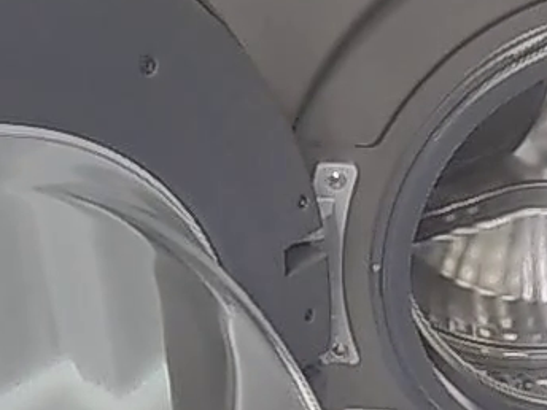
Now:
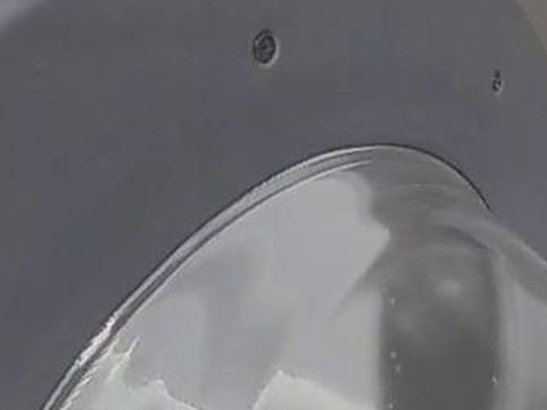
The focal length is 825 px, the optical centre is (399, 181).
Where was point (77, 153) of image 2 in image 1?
out of view
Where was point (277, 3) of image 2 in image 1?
out of view
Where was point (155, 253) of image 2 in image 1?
out of view
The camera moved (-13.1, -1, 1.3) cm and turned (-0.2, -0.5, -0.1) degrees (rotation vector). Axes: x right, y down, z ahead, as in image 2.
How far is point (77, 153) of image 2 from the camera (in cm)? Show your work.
Match in image 1: out of view, so can't triangulate
Depth by eye ≈ 15.5 cm
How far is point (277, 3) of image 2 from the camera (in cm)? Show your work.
Match in image 1: out of view, so can't triangulate
Depth by eye ≈ 19.4 cm
